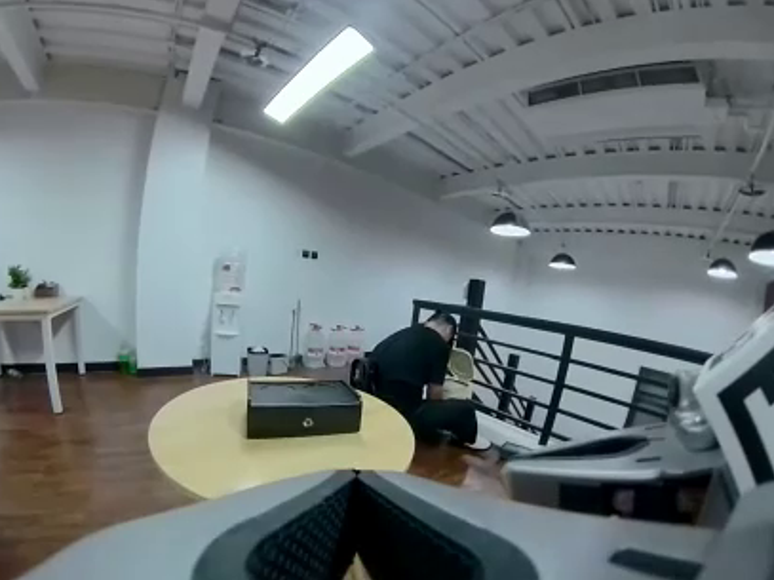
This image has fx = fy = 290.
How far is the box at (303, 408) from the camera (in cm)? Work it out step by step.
Physical span ≈ 22.9 cm
Endpoints: (248, 408), (360, 408)
Span in the image = 360 − 248 = 112 px
Depth = focal length × physical span ÷ span in the image = 290 × 22.9 ÷ 112 = 59.3 cm
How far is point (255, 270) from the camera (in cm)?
301.5
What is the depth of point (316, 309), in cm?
351.4
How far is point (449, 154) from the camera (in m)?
3.36
